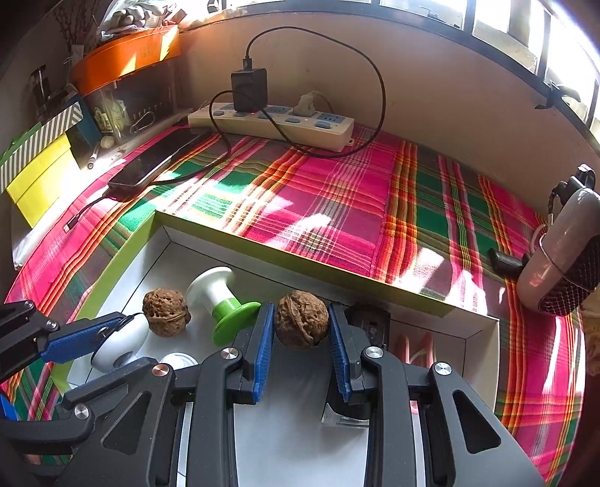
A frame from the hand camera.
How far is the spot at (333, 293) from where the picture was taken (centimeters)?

13.1 centimeters.

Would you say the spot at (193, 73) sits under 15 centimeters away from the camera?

No.

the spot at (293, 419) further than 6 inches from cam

No.

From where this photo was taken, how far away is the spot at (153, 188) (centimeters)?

21.4 centimeters.

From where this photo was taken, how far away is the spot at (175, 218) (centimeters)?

13.7 centimeters.

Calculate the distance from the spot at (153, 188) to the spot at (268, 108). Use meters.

0.203 meters.

